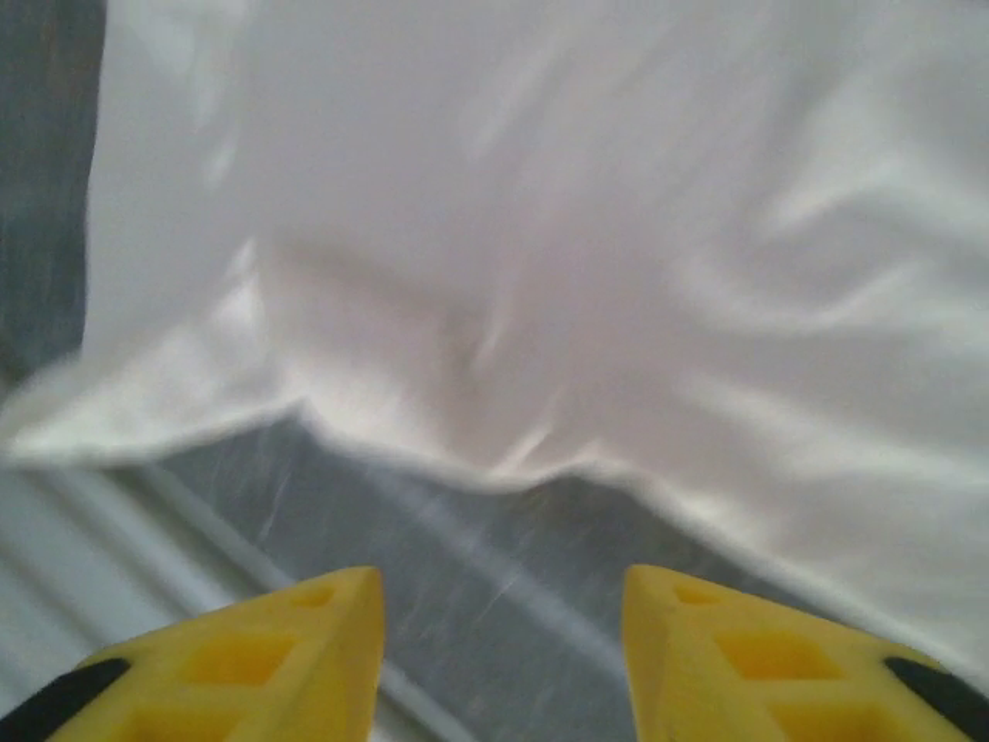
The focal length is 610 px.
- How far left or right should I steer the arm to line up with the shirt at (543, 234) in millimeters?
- right: 12 mm
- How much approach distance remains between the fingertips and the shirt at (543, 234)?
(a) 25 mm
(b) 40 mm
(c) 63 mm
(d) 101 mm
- (d) 101 mm
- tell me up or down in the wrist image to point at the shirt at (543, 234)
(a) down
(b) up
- (b) up
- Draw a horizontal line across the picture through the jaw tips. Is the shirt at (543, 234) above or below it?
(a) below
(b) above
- (b) above
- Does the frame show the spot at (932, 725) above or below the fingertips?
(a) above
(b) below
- (b) below
